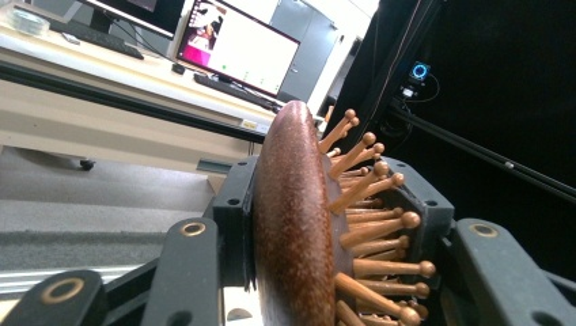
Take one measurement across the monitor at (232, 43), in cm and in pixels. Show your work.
Actual size ≈ 60.8 cm
Edges: (186, 25), (290, 65)
Size in pixels = sqrt((290 - 186)^2 + (65 - 25)^2) = 111 px
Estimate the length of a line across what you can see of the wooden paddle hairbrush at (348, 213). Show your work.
Actual size ≈ 4.4 cm
Edges: (254, 213), (416, 213)
Size in pixels = 416 - 254 = 162 px
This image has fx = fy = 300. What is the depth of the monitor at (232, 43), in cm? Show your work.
Distance = focal length * actual size / size in pixels = 300 * 60.8 / 111 = 164.3 cm
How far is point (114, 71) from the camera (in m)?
1.062
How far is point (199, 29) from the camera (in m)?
1.484
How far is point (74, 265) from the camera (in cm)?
112.2
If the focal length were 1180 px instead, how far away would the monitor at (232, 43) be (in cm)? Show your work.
Distance = focal length * actual size / size in pixels = 1180 * 60.8 / 111 = 646.3 cm
